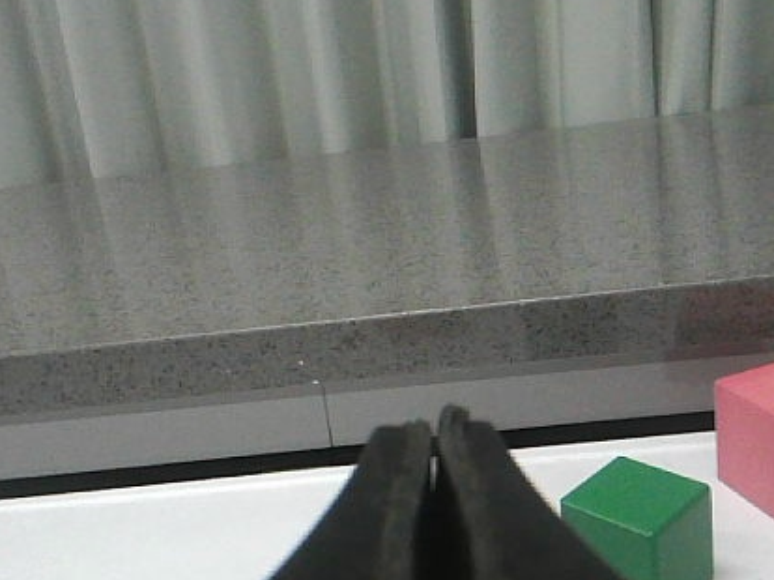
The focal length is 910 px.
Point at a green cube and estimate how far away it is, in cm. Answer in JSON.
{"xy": [644, 517], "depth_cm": 40.2}
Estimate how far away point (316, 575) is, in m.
0.080
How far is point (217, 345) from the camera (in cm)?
55.4
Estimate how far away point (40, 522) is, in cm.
56.0
